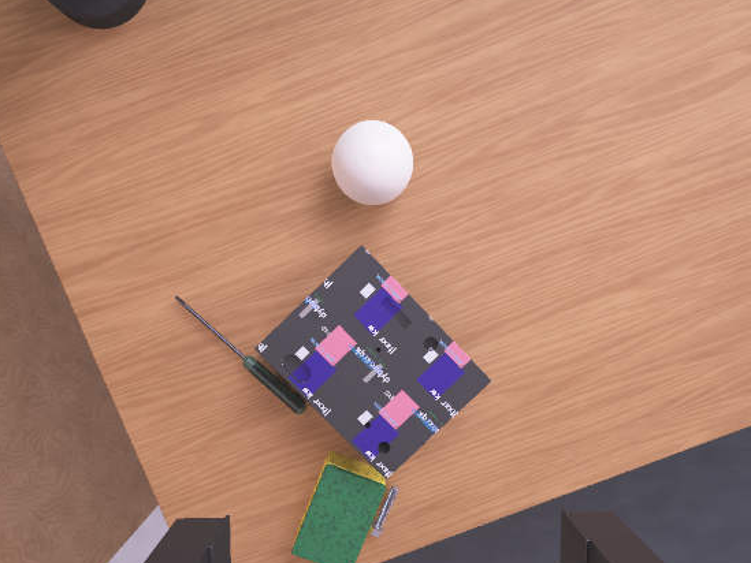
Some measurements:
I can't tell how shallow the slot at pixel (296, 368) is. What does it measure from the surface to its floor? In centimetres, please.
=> 0.5
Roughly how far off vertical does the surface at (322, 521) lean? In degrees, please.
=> 90
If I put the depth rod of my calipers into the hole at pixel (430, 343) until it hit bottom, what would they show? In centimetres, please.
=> 0.6
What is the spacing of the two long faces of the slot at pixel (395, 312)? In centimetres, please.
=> 0.8
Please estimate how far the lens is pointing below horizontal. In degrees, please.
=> 87
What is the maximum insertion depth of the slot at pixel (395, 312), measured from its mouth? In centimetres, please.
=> 0.3
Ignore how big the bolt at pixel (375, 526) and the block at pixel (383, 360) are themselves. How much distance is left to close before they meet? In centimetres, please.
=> 3.5
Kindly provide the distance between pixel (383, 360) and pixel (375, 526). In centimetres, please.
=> 17.9
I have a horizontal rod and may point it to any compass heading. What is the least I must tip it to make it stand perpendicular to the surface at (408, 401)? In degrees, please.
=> 90
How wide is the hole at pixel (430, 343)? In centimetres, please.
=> 1.1
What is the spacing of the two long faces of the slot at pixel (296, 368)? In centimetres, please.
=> 1.5
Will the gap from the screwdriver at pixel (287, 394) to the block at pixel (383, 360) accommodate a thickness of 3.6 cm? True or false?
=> False.
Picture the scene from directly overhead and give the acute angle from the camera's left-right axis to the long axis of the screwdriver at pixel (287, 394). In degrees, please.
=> 43
